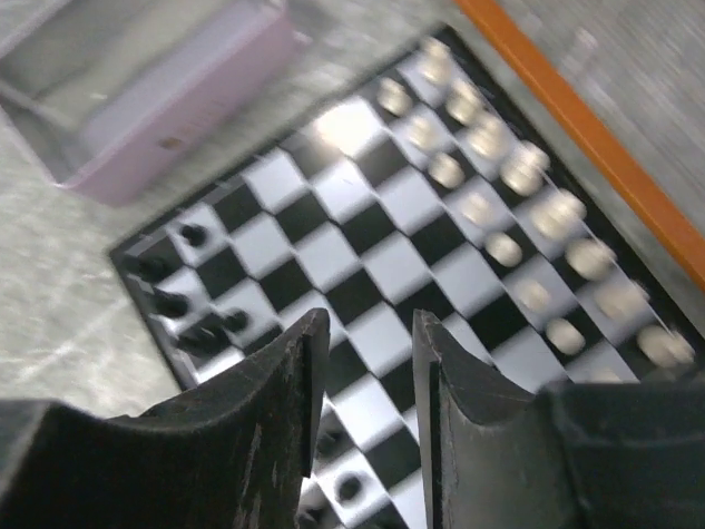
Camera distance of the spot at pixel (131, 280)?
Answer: 33.4 centimetres
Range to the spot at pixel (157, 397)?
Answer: 33.5 centimetres
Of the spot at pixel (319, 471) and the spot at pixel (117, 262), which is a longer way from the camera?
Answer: The spot at pixel (117, 262)
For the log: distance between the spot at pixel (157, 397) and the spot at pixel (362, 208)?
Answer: 18.7 centimetres
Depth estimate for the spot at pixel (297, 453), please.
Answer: 11.7 centimetres
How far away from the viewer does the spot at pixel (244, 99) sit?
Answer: 35.9 centimetres
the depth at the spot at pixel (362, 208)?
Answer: 31.6 centimetres
